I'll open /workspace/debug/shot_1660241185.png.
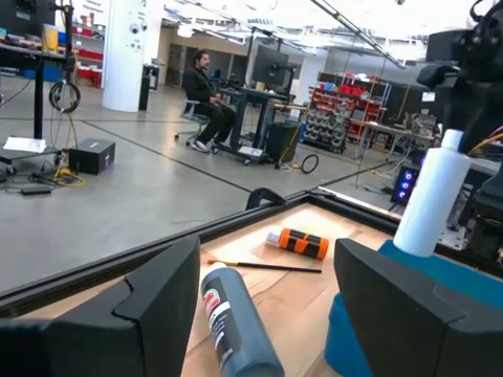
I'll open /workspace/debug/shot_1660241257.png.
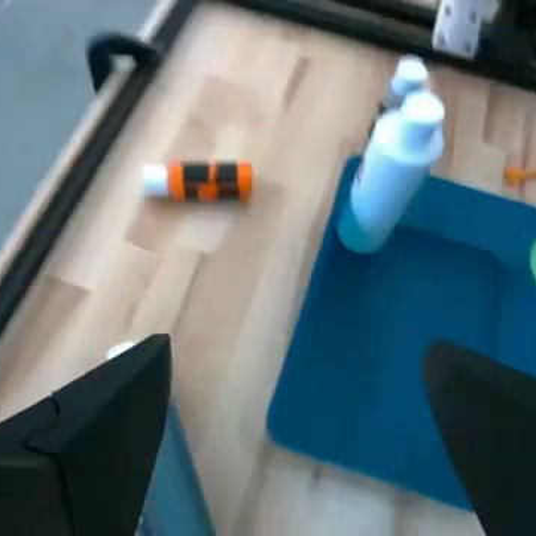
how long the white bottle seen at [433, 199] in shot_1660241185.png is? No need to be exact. 16 cm
